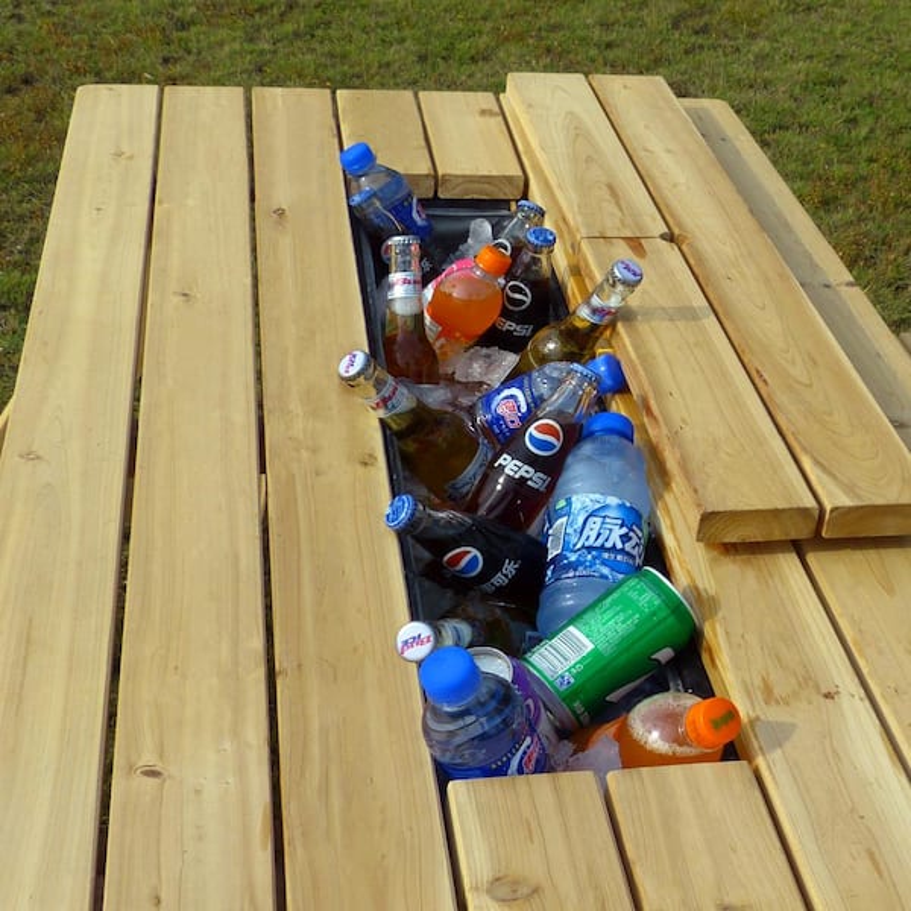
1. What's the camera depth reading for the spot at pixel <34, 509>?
around 5.2 feet
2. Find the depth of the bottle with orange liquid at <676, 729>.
around 4.7 feet
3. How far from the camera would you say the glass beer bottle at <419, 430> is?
around 5.6 feet
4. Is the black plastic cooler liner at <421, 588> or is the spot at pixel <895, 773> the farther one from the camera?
the black plastic cooler liner at <421, 588>
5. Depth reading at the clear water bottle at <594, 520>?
around 5.2 feet
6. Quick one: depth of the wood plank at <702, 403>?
around 5.4 feet
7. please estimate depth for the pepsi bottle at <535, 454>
around 5.5 feet
